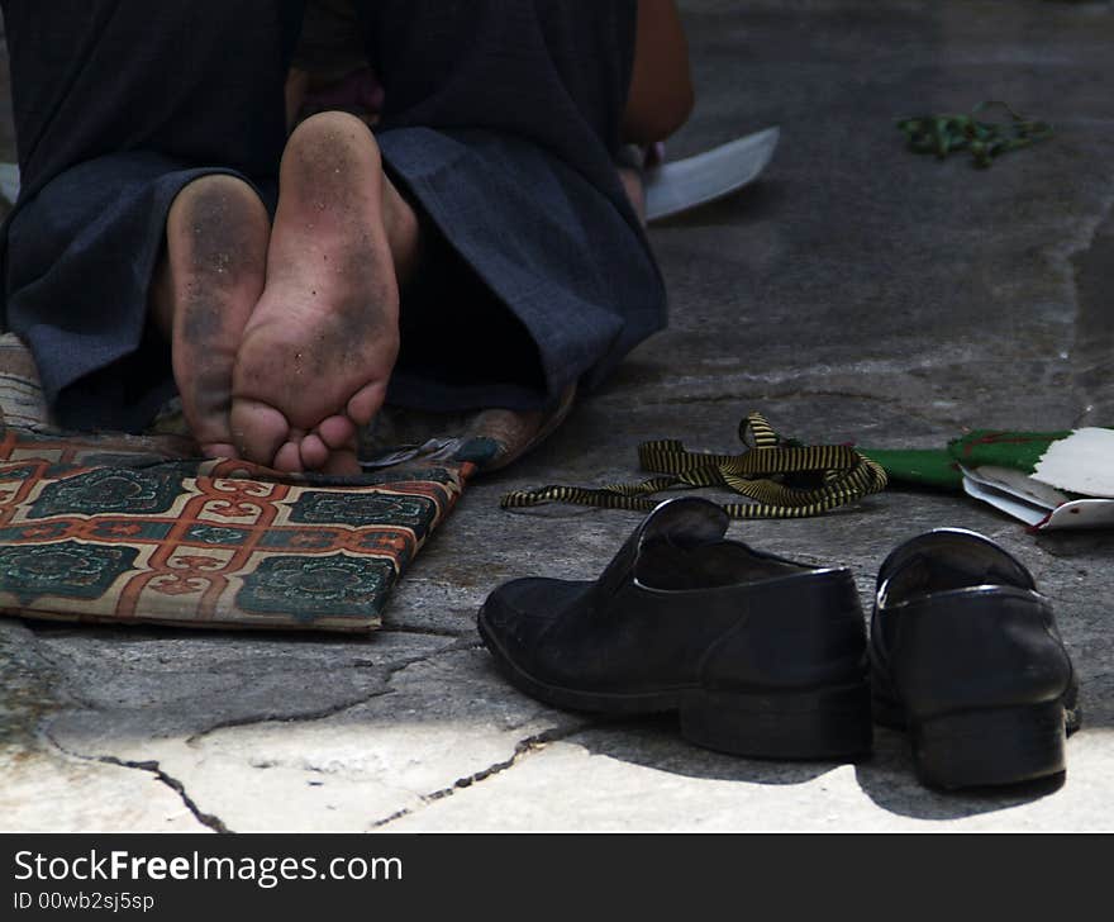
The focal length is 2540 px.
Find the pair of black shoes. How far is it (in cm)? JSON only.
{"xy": [803, 650], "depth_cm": 160.1}
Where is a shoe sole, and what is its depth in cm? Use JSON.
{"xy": [728, 714], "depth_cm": 162.7}
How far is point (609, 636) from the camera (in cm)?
167.9
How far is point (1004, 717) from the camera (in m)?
1.573
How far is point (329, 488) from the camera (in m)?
2.198
